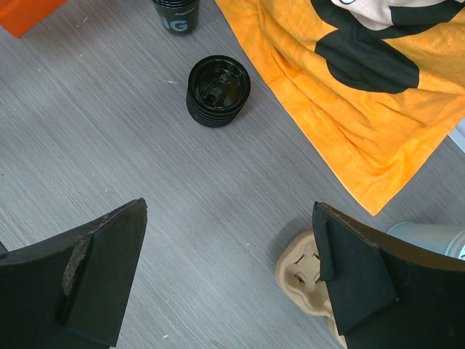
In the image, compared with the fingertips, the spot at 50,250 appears lower.
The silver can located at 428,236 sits 0.389 m from the gripper's fingertips.
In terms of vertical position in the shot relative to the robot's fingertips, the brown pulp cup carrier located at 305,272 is further down.
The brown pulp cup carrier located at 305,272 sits 0.354 m from the gripper's fingertips.
